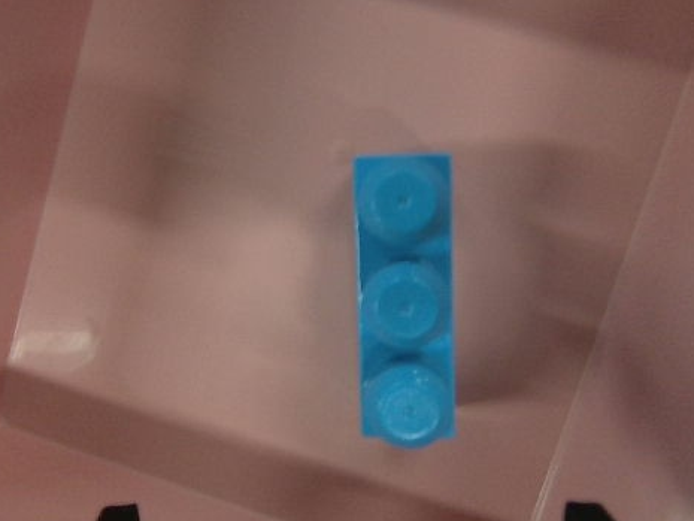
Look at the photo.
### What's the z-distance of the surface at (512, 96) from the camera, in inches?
10.2

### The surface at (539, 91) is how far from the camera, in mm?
257

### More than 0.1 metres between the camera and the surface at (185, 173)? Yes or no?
yes

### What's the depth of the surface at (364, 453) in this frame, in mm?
273

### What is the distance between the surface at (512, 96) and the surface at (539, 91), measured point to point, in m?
0.010

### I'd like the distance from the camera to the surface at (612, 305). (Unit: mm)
260

